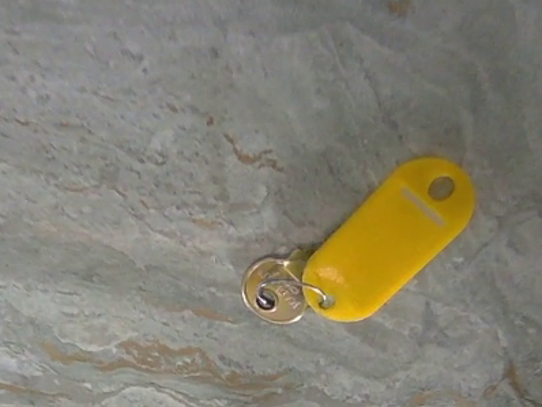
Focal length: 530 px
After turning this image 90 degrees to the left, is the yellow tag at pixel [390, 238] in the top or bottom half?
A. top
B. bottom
A
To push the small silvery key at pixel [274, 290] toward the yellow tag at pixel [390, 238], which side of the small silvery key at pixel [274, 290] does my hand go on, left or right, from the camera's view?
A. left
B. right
A
